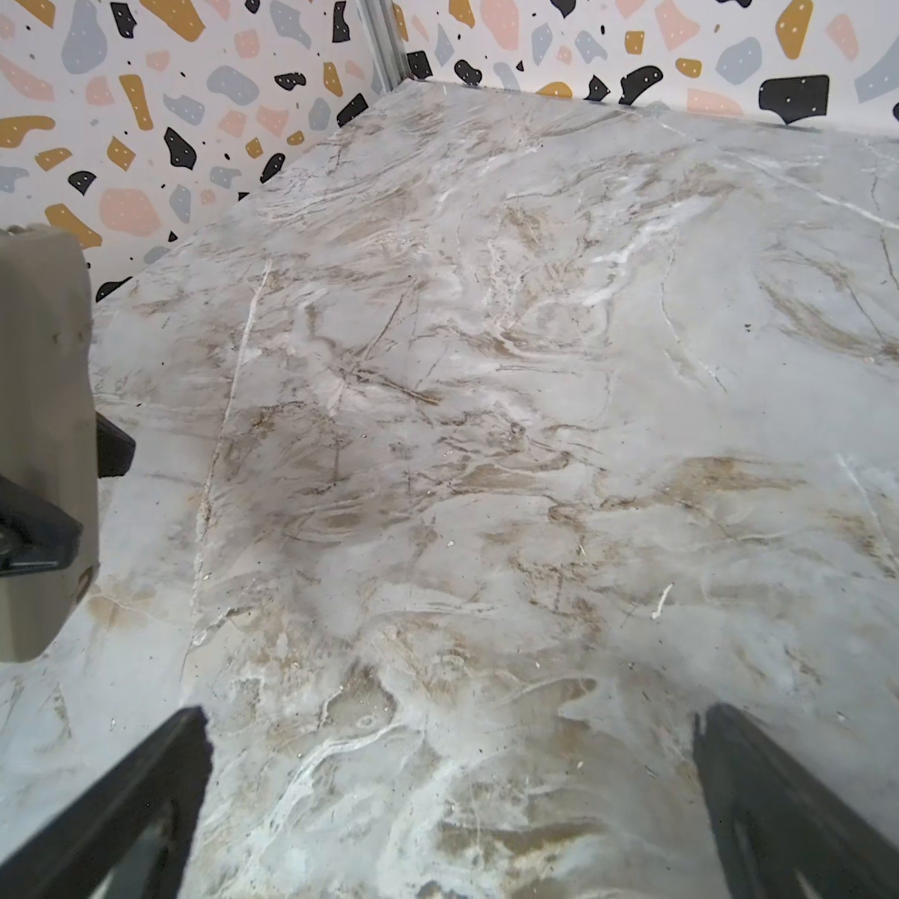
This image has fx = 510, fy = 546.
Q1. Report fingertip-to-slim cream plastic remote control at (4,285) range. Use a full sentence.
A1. Distance from the claw tips to the slim cream plastic remote control is estimated at 0.146 m.

